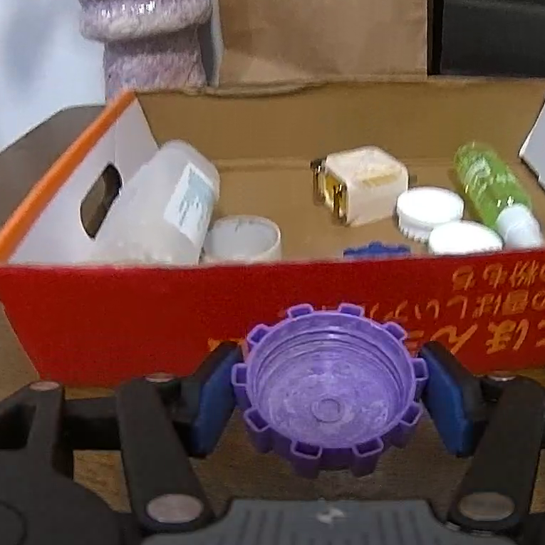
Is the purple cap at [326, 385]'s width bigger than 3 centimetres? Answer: yes
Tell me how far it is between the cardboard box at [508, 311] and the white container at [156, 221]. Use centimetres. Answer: 16 centimetres
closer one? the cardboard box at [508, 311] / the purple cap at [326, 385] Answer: the purple cap
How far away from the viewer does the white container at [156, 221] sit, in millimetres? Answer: 229 millimetres
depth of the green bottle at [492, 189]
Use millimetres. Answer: 321 millimetres
